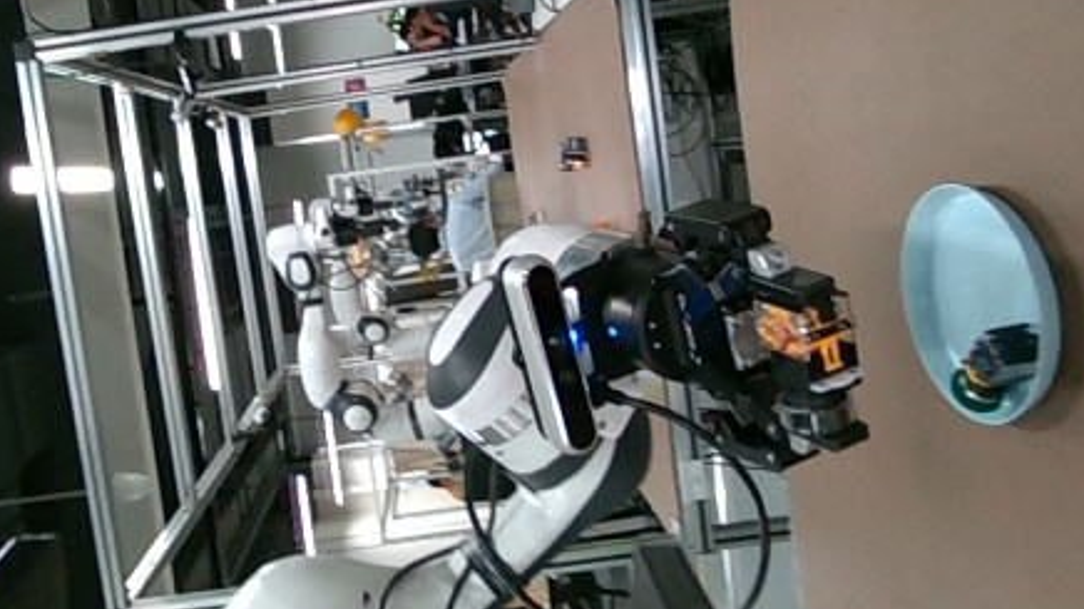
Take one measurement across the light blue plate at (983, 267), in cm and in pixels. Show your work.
Actual span ≈ 18.1 cm
Edges: (962, 186), (1002, 424)
Apparent span = √((1002 − 962)² + (424 − 186)²) = 241 px
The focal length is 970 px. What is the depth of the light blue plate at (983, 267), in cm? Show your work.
Depth = focal length × actual span / apparent span = 970 × 18.1 / 241 = 72.9 cm
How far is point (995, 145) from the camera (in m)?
0.711
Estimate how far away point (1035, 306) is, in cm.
67.4
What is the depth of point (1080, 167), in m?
0.622
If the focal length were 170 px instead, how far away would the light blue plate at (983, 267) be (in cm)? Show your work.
Depth = focal length × actual span / apparent span = 170 × 18.1 / 241 = 12.8 cm
